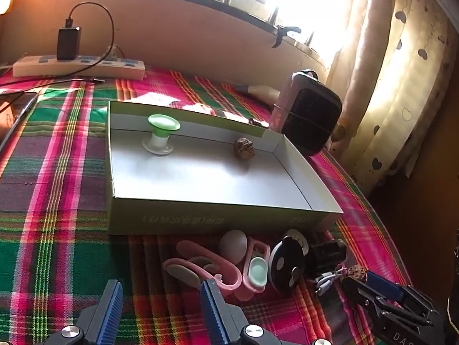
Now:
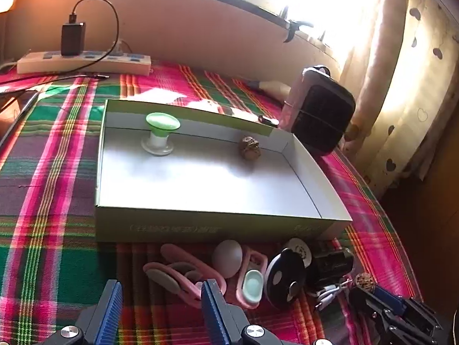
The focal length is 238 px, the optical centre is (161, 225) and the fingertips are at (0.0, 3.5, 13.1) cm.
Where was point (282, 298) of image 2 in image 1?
[285, 283]
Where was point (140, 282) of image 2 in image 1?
[154, 272]
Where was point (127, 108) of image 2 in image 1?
[128, 110]
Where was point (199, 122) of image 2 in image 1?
[197, 124]
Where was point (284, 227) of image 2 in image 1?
[283, 218]
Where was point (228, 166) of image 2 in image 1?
[225, 166]
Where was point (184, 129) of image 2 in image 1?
[183, 130]
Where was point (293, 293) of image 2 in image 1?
[295, 278]
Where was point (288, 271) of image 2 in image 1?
[289, 258]
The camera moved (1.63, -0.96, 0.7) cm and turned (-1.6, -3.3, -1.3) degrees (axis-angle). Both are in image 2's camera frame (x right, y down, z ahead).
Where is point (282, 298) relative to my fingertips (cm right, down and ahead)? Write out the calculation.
Same point in image 1: (285, 283)
Lens distortion: significant, but it mostly cancels in the depth
Without the rotation = (285, 283) rotated by (1.6, 3.3, 1.3) degrees = (301, 281)
Disparity in x = 301 − 282 = 19 px
Pixels from centre = 301 − 161 = 140 px
Depth = (focal length × move right − pixels from centre × move ahead) ÷ disparity = (238 × 1.63 − 140 × 0.7) ÷ 19 = (387.94 − 98) ÷ 19 = 289.94 ÷ 19 = 15.3 cm
Right of the camera ≈ 9.0 cm
Down from the camera ≈ 5.3 cm
Offset = (right, down, depth) − fingertips = (9.0, 5.3, 15.3) − (0.0, 3.5, 13.1) = (9.0, 1.8, 2.2) cm
Between the fingers? no
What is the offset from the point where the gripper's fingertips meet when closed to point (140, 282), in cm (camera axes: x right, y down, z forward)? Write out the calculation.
Same point in image 1: (154, 272)
Lens distortion: small
Without the rotation = (154, 272) rotated by (1.6, 3.3, 1.3) degrees = (167, 265)
Disparity in x = 167 − 140 = 27 px
Pixels from centre = 167 − 161 = 6 px
Depth = (focal length × move right − pixels from centre × move ahead) ÷ disparity = (238 × 1.63 − 6 × 0.7) ÷ 27 = (387.94 − 4.2) ÷ 27 = 383.74 ÷ 27 = 14.2 cm
Right of the camera = (x − centre x) × depth ÷ focal length = (140 − 161) × 14.2 ÷ 238 = -1.3 cm
Down from the camera = (y − centre y) × depth ÷ focal length = (282 − 225) × 14.2 ÷ 238 = 3.4 cm
Offset = (right, down, depth) − fingertips = (-1.3, 3.4, 14.2) − (0.0, 3.5, 13.1) = (-1.3, -0.1, 1.1) cm
Between the fingers? maybe
